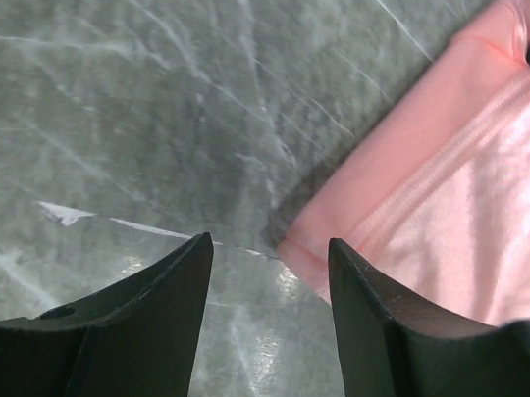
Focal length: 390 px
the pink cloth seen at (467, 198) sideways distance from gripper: 131 millimeters to the right
